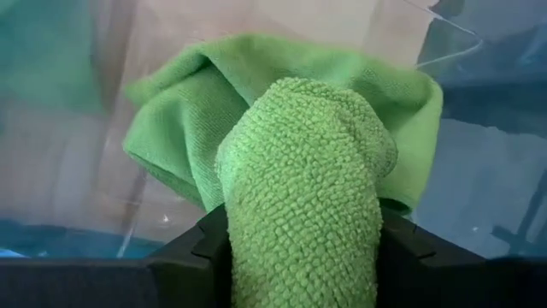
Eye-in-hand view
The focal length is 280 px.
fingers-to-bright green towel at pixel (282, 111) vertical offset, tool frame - up: 4 centimeters
